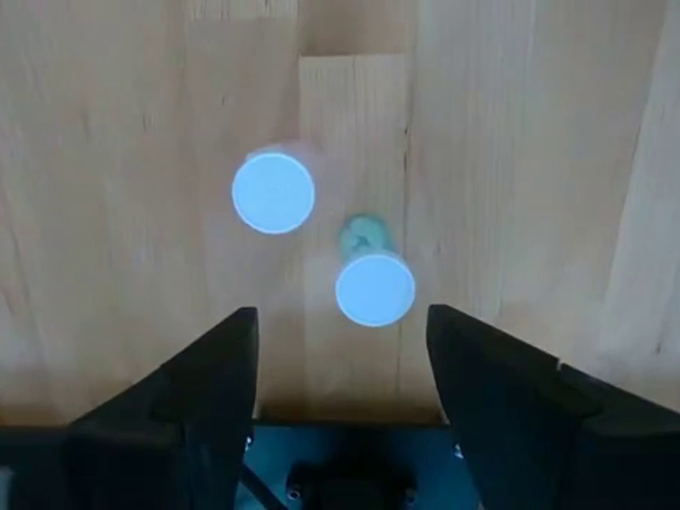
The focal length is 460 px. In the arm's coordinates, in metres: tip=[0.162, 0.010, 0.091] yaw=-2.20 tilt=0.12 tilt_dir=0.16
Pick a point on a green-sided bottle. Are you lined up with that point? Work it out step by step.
Green-sided bottle: pixel (376, 285)
Where the gripper would land: (343, 274)
Gap right in the picture ≈ 0.011 m
Gap up in the picture ≈ -0.003 m
Picture right, in the arm's axes = (cos(yaw), sin(yaw)) = (cos(-2.20), sin(-2.20)) = (-0.589, -0.808)
Picture up, in the arm's axes = (-sin(yaw), cos(yaw)) = (0.808, -0.589)
Move = gap right × picture right + gap up × picture up = 0.011 × (-0.589, -0.808) + (-0.003) × (0.808, -0.589) = (-0.009, -0.007) m
Target = tip + move = (0.162, 0.010) + (-0.009, -0.007) = (0.153, 0.003) m
Length of the move = √((-0.009)² + (-0.007)²) = 0.011 m
Lined up (within 0.02 m)? 0.011 < 0.02, so yes
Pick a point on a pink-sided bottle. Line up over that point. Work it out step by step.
Pink-sided bottle: pixel (275, 191)
Where the gripper would land: (343, 274)
Gap right in the picture ≈ -0.022 m
Gap up in the picture ≈ 0.027 m
Picture right, in the arm's axes = (cos(yaw), sin(yaw)) = (cos(-2.20), sin(-2.20)) = (-0.589, -0.808)
Picture up, in the arm's axes = (-sin(yaw), cos(yaw)) = (0.808, -0.589)
Move = gap right × picture right + gap up × picture up = -0.022 × (-0.589, -0.808) + 0.027 × (0.808, -0.589) = (0.035, 0.002) m
Target = tip + move = (0.162, 0.010) + (0.035, 0.002) = (0.197, 0.012) m
Length of the move = √(0.035² + 0.002²) = 0.035 m
Lined up before moving (within 0.02 m)? 0.035 ≥ 0.02, so no
